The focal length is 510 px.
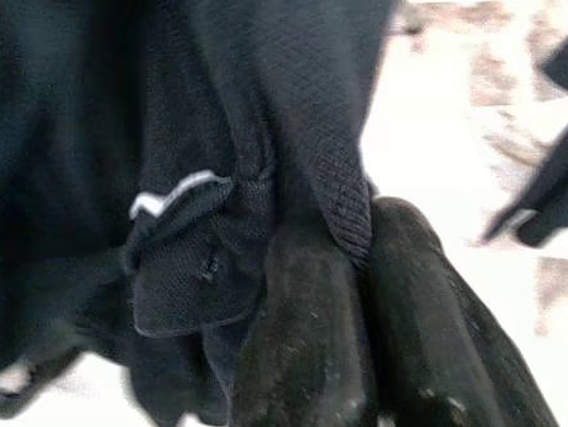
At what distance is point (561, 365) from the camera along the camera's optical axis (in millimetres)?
828

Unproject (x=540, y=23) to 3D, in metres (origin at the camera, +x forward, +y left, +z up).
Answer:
(1.124, -0.559, 0.413)

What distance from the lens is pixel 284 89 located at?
2.93 inches

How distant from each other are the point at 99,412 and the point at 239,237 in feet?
2.616

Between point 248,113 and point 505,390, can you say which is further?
point 248,113

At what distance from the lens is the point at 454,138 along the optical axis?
3.205ft

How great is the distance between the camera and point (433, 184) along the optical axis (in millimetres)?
932

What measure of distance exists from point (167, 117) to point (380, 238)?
54 millimetres

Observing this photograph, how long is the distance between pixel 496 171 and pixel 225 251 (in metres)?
0.939

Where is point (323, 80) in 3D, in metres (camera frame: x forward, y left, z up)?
(0.073, -0.006, 0.019)

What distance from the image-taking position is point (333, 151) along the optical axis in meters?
0.074

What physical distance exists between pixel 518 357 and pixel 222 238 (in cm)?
6.3

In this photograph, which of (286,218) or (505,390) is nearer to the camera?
(505,390)

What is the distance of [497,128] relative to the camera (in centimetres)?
99.4

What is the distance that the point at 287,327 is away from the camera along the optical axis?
0.203ft

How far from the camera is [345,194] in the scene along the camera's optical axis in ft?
0.244

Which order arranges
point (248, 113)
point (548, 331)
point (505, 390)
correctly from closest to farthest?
point (505, 390)
point (248, 113)
point (548, 331)

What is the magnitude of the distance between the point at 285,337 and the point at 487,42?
117.9 centimetres

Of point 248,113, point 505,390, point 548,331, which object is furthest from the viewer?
point 548,331

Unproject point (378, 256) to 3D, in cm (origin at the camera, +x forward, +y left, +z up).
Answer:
(6.9, -1.3, -0.6)

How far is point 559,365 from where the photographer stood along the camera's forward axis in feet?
2.717

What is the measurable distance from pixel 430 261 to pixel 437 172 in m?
0.917

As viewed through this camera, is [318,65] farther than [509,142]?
No
